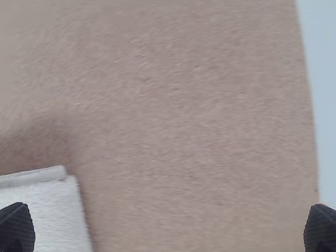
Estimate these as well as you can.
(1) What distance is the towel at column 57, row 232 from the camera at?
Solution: ~0.242 meters
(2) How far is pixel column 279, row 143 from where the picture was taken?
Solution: ~0.247 meters
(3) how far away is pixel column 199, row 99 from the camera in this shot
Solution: ~0.252 meters
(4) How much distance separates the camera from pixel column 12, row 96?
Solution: ~0.259 meters
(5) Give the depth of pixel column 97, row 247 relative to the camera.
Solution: ~0.241 meters
